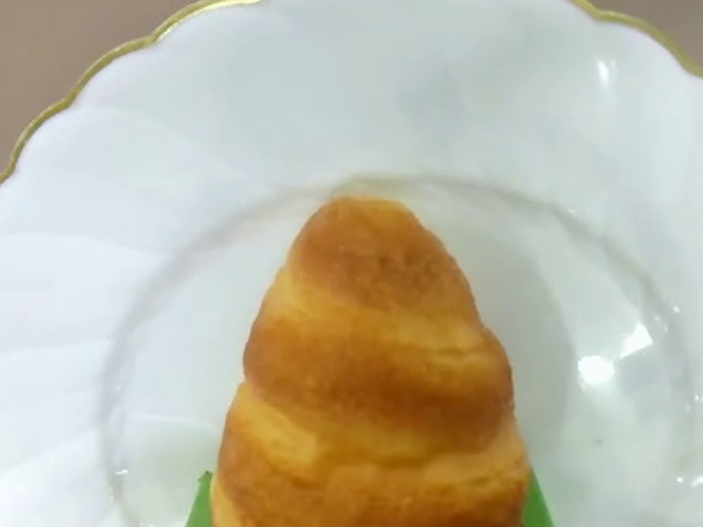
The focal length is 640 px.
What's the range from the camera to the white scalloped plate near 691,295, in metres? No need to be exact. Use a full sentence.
The distance from the camera to the white scalloped plate near 691,295 is 0.12 metres.

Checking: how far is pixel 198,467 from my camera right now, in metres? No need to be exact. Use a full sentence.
From the viewpoint of this photo, pixel 198,467 is 0.14 metres away.

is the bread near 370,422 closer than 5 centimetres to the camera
No.

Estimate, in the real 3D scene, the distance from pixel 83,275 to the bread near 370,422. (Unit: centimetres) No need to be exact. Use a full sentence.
Going straight from pixel 83,275 to the bread near 370,422 covers 7 centimetres.

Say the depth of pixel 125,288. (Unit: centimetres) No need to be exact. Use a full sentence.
The camera sees pixel 125,288 at a depth of 13 centimetres.

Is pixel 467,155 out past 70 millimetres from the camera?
Yes.

